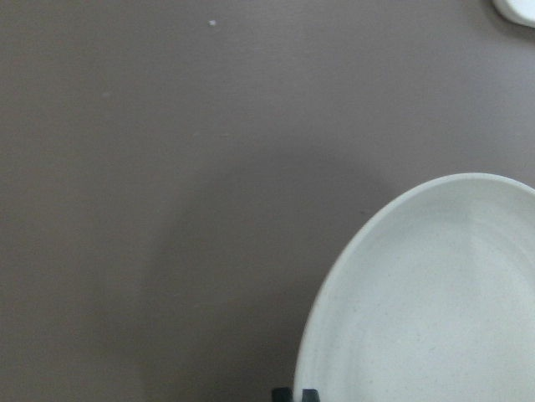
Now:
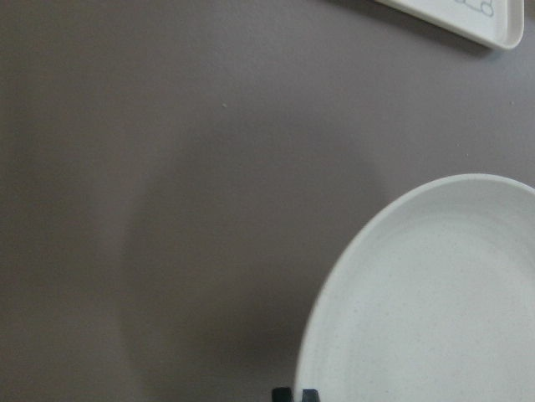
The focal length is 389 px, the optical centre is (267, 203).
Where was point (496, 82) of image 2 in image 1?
out of view
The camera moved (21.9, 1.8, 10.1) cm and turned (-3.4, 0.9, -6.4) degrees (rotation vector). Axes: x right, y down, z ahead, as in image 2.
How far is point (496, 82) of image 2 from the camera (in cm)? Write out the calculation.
Match in image 1: out of view, so can't triangulate
Depth by eye ≈ 35.0 cm
